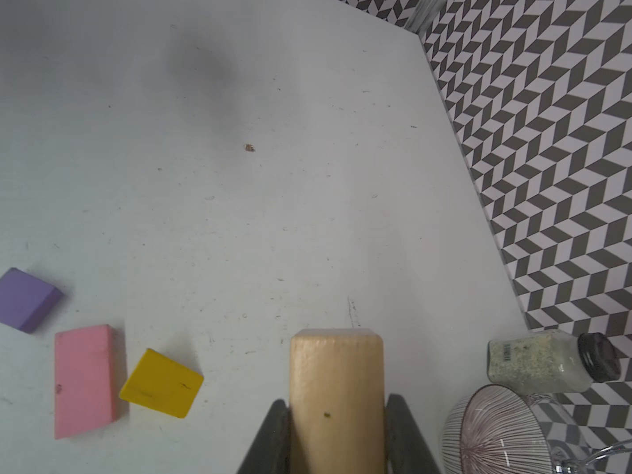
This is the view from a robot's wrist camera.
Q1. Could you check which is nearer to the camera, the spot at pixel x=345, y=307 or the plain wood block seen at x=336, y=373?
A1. plain wood block seen at x=336, y=373

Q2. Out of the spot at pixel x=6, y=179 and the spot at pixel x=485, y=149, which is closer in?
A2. spot at pixel x=6, y=179

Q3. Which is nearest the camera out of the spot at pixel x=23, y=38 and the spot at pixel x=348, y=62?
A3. spot at pixel x=23, y=38

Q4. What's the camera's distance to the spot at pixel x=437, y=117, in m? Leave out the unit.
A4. 0.537

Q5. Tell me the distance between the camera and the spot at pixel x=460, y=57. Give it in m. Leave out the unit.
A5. 0.538

